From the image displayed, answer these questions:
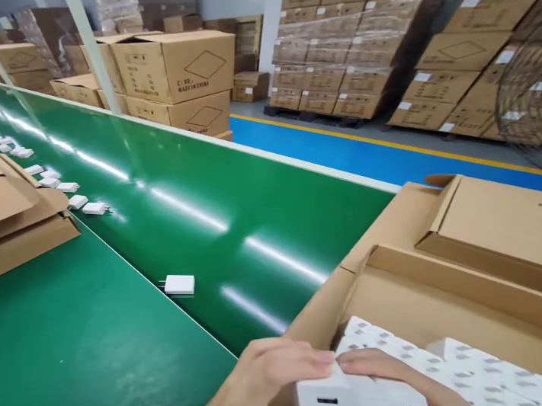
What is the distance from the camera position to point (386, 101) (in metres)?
2.370

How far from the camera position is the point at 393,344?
13.01 inches

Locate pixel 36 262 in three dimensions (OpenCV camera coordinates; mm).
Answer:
(-402, 140, 329)

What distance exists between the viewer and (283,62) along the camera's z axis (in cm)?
257.2

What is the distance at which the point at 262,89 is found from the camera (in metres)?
3.249

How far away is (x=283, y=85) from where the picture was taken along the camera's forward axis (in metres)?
2.651

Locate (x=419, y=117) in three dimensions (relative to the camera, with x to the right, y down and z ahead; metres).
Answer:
(1.150, -0.926, 2.417)

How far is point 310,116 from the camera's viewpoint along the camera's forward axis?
2740 mm

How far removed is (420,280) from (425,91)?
7.925ft

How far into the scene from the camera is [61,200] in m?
0.340

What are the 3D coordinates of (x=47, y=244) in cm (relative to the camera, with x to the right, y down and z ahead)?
(-39.1, 10.0, 34.1)

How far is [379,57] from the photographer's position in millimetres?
2139

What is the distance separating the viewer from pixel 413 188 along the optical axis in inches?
27.13
